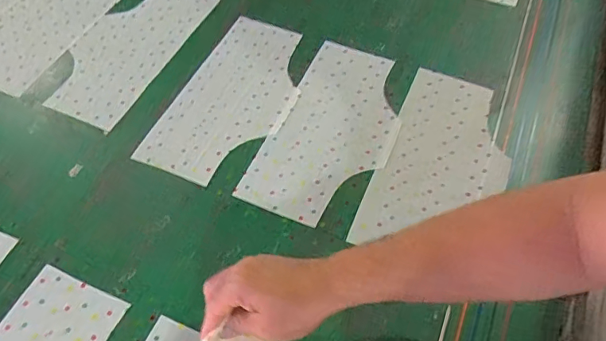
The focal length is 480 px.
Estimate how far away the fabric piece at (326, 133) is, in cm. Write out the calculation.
Endpoints: (381, 57), (285, 217)
Real span ≈ 26.9 cm
Apparent span = sqrt((381 - 285)^2 + (217 - 57)^2) = 187 px
Distance from the camera = focal length * real span / apparent span = 480 * 26.9 / 187 = 69.0 cm
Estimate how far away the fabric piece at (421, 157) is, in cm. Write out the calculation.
Endpoints: (430, 70), (355, 244)
Real span ≈ 25.9 cm
Apparent span = sqrt((430 - 355)^2 + (244 - 70)^2) = 189 px
Distance from the camera = focal length * real span / apparent span = 480 * 25.9 / 189 = 65.8 cm
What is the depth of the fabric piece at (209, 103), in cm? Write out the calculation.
Endpoints: (290, 30), (177, 175)
Real span ≈ 27.8 cm
Apparent span = sqrt((290 - 177)^2 + (175 - 30)^2) = 184 px
Distance from the camera = focal length * real span / apparent span = 480 * 27.8 / 184 = 72.5 cm
